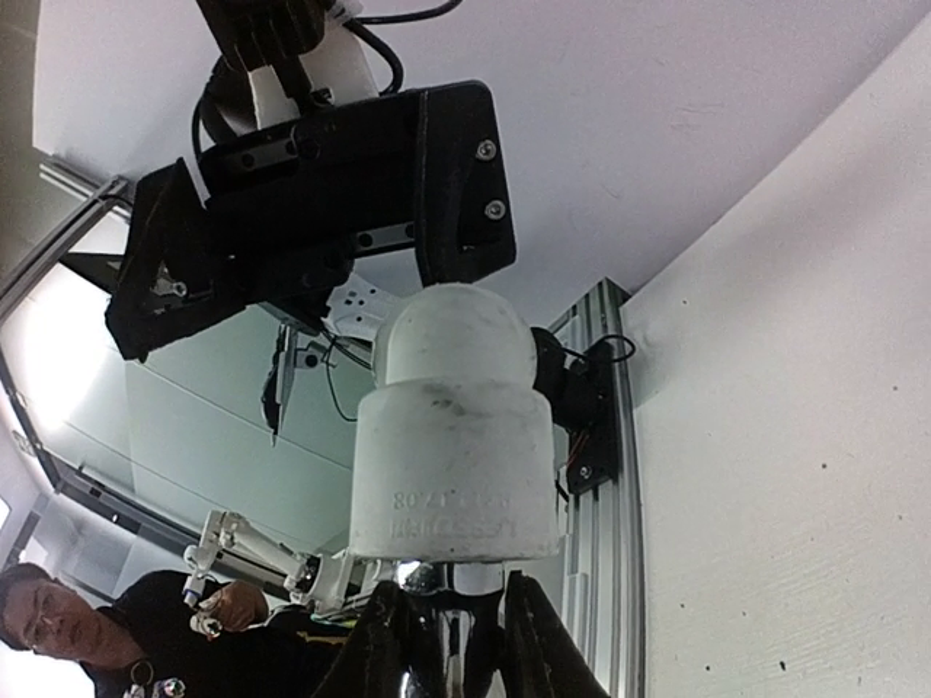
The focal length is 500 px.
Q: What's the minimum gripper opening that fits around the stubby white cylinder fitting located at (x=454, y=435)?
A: 0.035 metres
